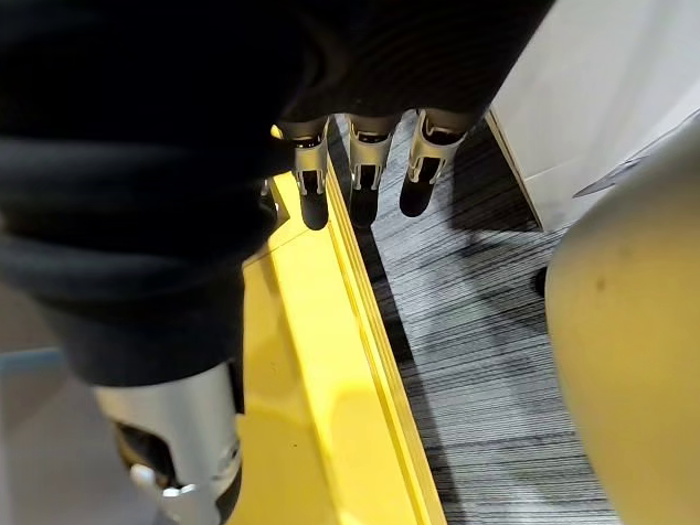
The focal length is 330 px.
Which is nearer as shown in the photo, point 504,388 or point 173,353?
point 173,353

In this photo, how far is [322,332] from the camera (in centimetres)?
49.1

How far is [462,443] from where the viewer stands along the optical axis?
23.60 inches

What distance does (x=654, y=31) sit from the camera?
129 mm

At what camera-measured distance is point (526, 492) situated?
548 millimetres

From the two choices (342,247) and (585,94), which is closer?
(585,94)

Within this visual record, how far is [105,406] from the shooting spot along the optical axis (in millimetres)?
70

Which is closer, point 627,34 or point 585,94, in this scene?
point 627,34

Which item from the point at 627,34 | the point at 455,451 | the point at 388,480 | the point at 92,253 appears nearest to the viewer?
the point at 92,253

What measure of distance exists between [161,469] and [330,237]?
1.393ft

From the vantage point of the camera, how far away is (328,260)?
486 millimetres

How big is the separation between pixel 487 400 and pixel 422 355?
13.1 centimetres

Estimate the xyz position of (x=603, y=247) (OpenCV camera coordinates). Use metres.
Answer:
(0.091, -0.005, 0.124)

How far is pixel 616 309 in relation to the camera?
113 millimetres

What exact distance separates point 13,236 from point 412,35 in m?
0.07

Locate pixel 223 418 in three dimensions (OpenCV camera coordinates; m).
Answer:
(-0.031, 0.038, 0.078)

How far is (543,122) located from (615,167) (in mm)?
172

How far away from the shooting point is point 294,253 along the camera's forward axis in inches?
20.40

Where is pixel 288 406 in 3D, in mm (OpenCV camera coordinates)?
(-98, 230, 521)

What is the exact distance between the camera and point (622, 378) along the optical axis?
0.11m

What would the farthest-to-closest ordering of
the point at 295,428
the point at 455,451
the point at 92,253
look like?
the point at 455,451 > the point at 295,428 > the point at 92,253

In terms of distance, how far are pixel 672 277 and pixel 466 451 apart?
61.7 centimetres

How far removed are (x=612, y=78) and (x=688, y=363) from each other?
129 mm
